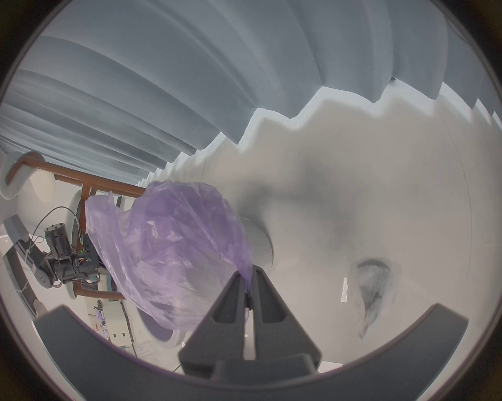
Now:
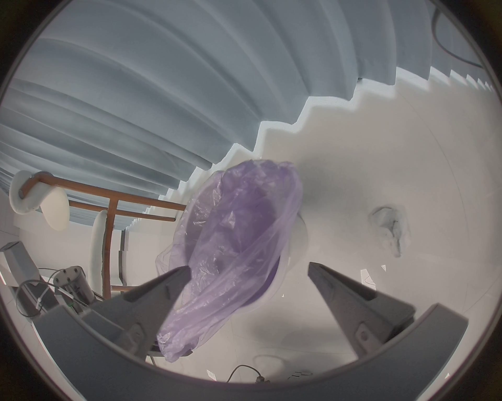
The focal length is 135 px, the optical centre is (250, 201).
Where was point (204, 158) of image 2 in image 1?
[186, 143]
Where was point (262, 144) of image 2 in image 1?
[253, 135]
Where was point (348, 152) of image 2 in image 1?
[354, 174]
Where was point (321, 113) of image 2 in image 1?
[333, 111]
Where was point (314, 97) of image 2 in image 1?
[329, 89]
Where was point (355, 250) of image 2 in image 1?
[322, 301]
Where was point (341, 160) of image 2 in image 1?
[341, 183]
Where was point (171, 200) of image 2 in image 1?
[159, 178]
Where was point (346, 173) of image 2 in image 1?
[343, 203]
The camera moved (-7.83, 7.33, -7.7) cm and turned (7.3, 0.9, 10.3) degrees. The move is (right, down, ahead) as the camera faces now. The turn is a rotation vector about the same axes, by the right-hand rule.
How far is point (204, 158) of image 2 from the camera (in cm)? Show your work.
In image 1: (186, 143)
Lens distortion: too large to triangulate
Depth ≈ 57.2 cm
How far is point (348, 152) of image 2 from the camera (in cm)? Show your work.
In image 1: (354, 174)
Lens distortion: too large to triangulate
Depth ≈ 30.4 cm
